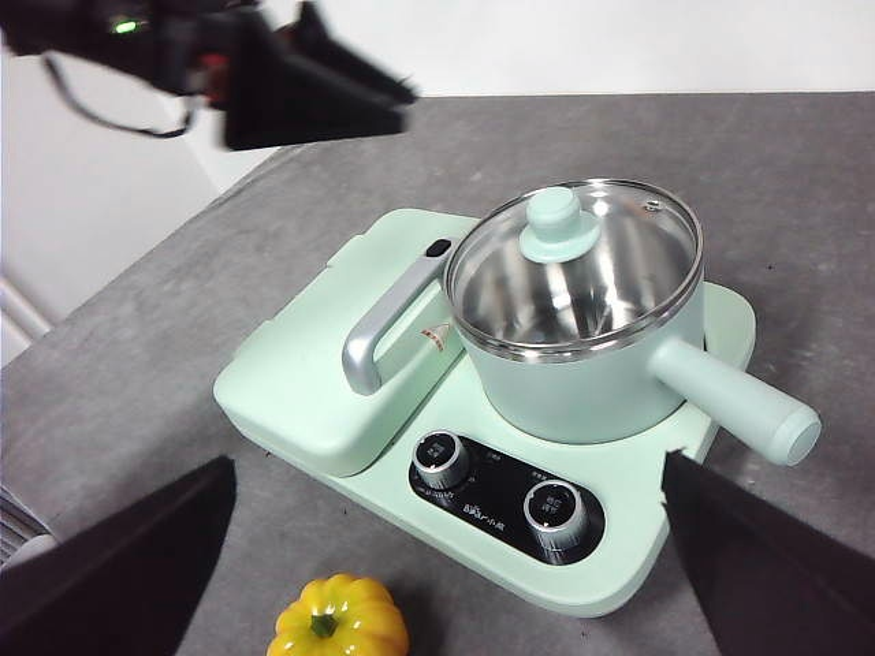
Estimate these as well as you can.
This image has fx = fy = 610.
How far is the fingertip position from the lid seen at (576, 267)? 26.7 centimetres.
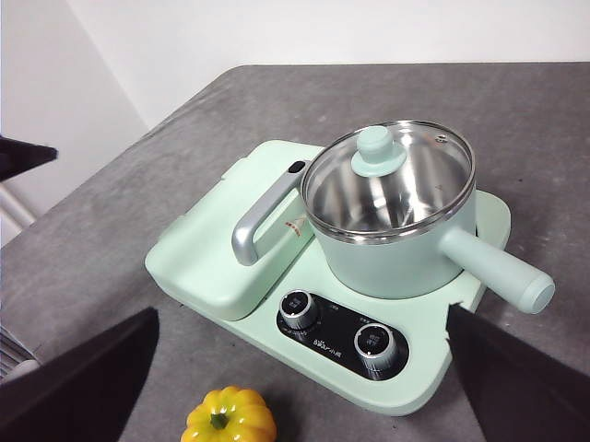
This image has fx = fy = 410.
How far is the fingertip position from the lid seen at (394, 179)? 27.0 centimetres.
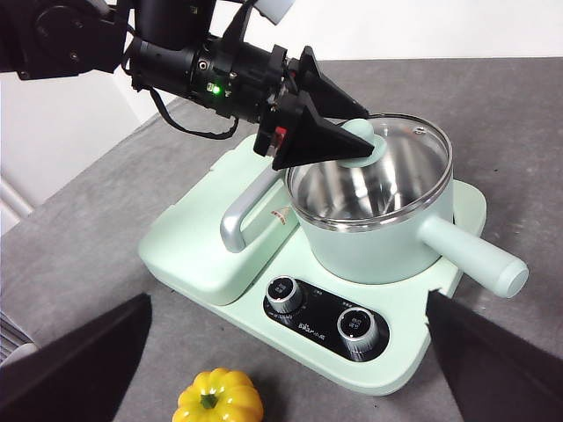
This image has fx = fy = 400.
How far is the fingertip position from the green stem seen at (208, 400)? 27.9 centimetres.
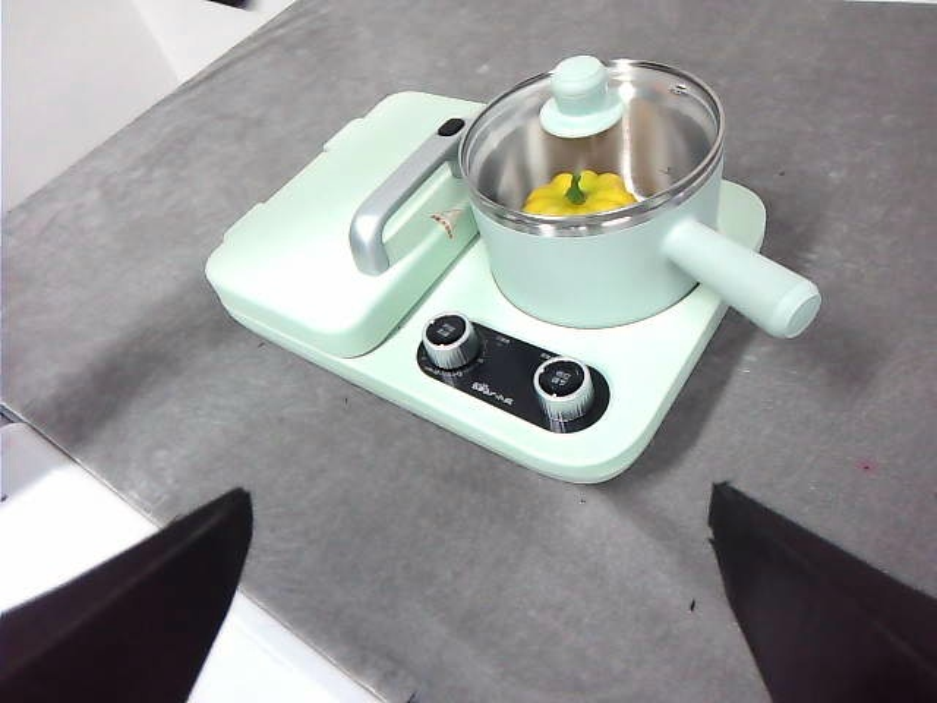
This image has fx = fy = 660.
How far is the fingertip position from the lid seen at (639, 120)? 35.1 centimetres.
